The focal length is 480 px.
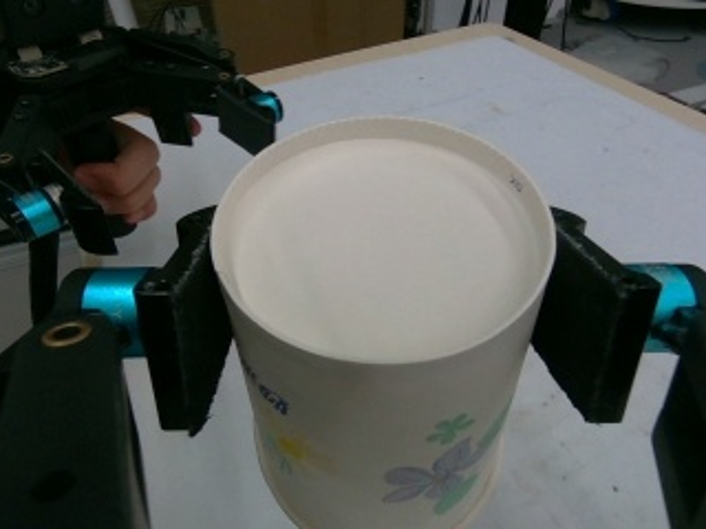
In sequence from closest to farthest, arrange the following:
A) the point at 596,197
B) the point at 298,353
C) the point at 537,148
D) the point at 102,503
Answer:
1. the point at 102,503
2. the point at 298,353
3. the point at 596,197
4. the point at 537,148

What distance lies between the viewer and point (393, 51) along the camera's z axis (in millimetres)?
618

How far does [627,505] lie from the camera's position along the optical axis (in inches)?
8.31

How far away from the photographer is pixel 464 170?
96mm

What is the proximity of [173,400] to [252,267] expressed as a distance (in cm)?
2.6

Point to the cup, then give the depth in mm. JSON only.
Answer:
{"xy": [382, 320], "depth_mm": 75}

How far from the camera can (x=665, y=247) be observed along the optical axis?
32.7cm

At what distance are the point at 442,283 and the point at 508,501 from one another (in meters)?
0.177

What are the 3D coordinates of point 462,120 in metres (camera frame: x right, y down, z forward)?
(0.104, -0.138, 0.461)

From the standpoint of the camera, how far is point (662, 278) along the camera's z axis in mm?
79

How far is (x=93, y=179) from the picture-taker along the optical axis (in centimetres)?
24.5

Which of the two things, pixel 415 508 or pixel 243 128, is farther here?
pixel 243 128

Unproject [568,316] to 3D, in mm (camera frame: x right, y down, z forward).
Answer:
(38, 9, 86)

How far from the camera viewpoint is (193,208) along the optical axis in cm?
37.6

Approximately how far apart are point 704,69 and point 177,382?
2610 mm

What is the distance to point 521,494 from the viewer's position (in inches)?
8.47

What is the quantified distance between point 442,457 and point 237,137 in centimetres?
17.5

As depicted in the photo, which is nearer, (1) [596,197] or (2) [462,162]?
(2) [462,162]
